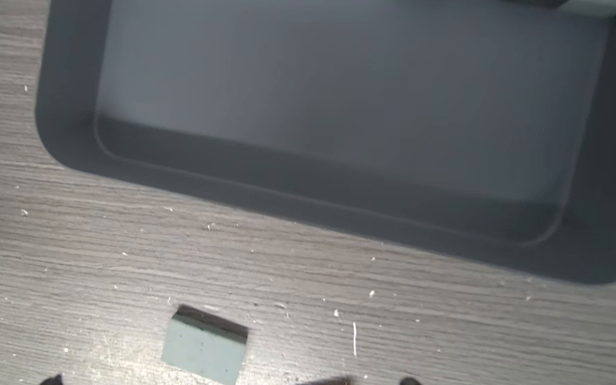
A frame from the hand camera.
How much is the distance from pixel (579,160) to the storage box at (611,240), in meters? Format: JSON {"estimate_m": 0.038}
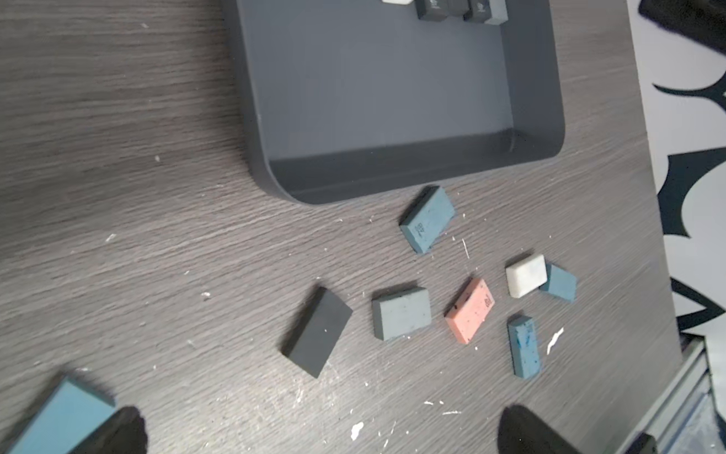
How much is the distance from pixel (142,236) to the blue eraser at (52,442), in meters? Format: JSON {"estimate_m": 0.089}
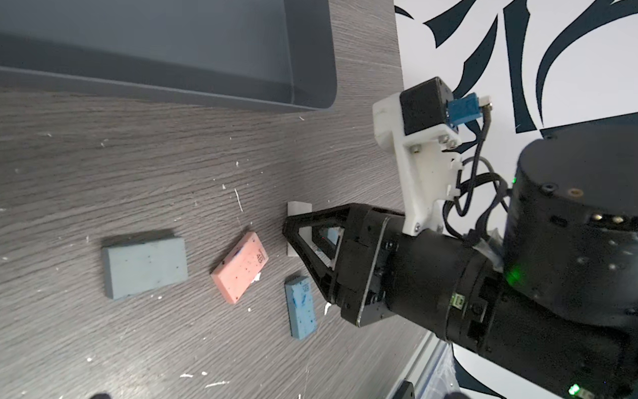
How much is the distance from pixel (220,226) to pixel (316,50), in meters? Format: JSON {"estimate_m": 0.166}
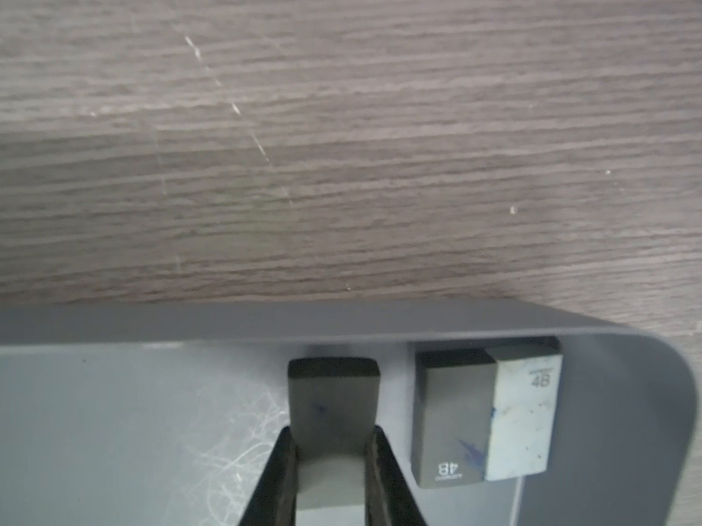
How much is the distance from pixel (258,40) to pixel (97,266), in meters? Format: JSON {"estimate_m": 0.079}
